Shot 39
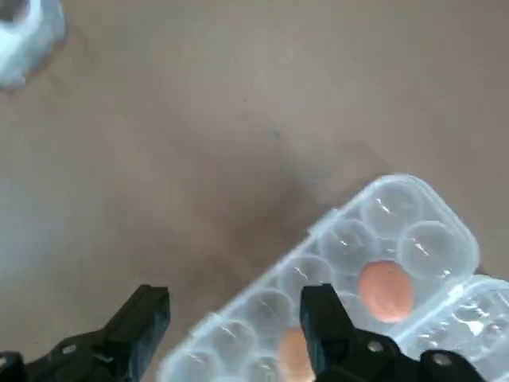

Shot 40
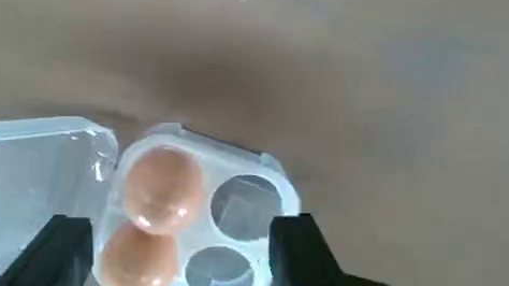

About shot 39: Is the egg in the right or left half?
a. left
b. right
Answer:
b. right
